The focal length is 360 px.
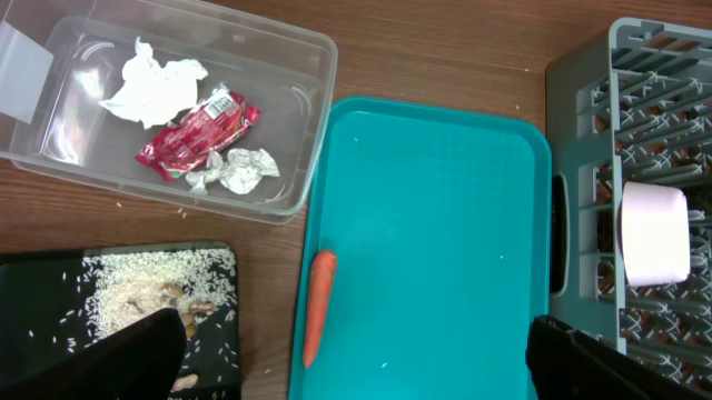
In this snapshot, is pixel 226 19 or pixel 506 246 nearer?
pixel 226 19

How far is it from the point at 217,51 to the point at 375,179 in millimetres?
241

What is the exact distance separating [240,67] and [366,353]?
1.227ft

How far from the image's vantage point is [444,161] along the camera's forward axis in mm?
462

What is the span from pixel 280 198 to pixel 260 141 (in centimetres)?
7.4

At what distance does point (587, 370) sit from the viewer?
0.07 meters

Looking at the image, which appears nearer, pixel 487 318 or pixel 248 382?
pixel 248 382

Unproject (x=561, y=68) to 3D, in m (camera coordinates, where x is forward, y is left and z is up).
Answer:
(0.469, -0.267, 0.174)

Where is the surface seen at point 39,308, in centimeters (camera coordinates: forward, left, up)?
(38.2, 33.9, -11.5)

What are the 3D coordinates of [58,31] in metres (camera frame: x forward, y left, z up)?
(0.393, 0.328, 0.186)

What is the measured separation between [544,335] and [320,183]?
362 mm

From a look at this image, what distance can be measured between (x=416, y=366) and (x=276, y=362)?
16.3 centimetres

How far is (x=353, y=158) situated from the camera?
448 mm

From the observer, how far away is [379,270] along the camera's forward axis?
1.424ft

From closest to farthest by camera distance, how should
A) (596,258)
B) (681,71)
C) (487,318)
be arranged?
(596,258) < (487,318) < (681,71)

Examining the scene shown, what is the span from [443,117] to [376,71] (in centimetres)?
10.5

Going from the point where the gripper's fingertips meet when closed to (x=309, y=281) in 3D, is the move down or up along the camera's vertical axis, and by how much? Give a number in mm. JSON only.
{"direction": "down", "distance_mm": 58}

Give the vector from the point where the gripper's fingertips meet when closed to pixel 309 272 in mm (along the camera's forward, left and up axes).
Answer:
(321, 53, -49)

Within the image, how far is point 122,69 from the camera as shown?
42.5 centimetres

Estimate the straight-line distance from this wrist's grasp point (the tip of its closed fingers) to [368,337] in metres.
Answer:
0.35

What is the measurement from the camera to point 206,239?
41.5 centimetres

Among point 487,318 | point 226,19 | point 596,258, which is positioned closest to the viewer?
point 226,19

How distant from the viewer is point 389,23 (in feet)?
1.58

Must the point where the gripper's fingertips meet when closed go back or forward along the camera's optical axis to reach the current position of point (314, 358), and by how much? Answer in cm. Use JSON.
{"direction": "forward", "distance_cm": 30.4}

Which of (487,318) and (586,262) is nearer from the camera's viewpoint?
(586,262)

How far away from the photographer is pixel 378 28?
0.48m

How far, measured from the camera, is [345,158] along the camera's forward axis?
1.466ft
